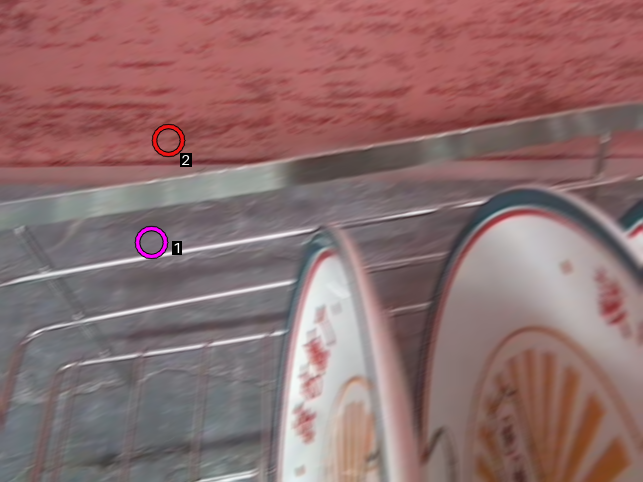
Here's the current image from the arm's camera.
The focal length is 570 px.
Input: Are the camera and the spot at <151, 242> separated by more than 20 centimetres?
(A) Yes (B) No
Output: (A) Yes
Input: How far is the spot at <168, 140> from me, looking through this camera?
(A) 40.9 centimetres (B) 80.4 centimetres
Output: (A) 40.9 centimetres
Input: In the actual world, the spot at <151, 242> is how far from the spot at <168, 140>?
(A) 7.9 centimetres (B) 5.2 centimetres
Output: (A) 7.9 centimetres
